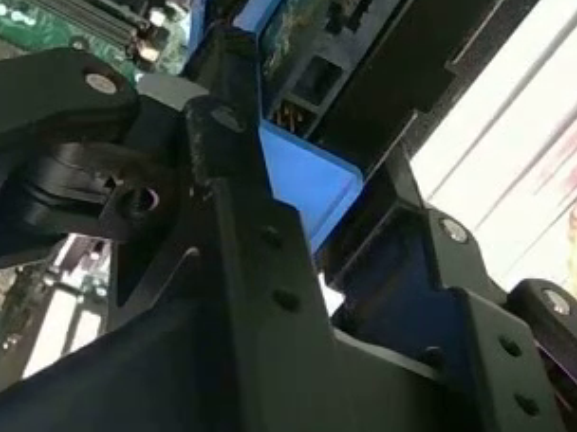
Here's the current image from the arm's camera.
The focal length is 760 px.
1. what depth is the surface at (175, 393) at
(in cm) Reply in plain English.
The distance from the camera to the surface at (175, 393) is 7.4 centimeters.
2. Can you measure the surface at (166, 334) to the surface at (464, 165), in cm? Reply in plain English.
Taking depth into account, the surface at (166, 334) and the surface at (464, 165) are 41.9 centimeters apart.
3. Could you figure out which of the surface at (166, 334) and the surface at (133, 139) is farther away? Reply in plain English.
Of the two, the surface at (166, 334) and the surface at (133, 139), the farther is the surface at (133, 139).
